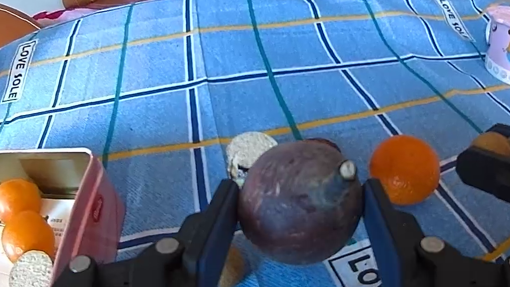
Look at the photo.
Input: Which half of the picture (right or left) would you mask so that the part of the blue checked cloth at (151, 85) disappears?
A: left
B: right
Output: A: left
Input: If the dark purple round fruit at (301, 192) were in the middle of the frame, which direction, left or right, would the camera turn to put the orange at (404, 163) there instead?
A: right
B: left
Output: A: right
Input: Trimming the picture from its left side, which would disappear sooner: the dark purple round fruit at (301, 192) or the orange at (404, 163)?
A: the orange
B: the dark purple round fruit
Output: B: the dark purple round fruit
